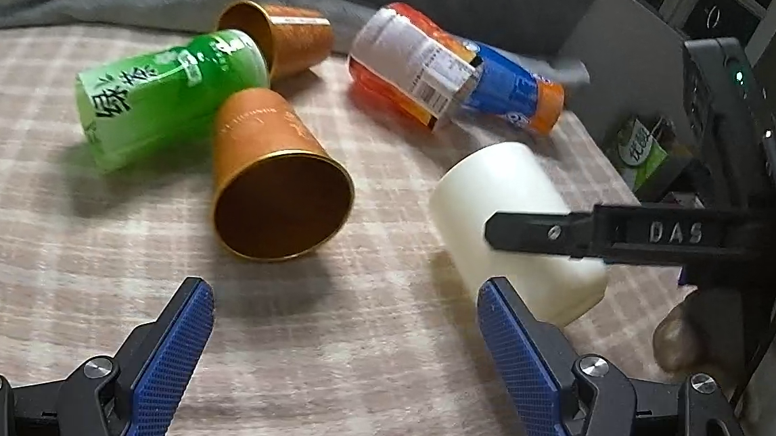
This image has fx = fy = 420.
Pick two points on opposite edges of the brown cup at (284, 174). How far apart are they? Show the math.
True span ≈ 6.3 cm
Opposite edges: (215, 174), (349, 175)
Span in pixels = √((349 - 215)² + (175 - 174)²) = 134 px
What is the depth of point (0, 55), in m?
0.251
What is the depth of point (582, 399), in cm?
6.3
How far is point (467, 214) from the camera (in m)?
0.204
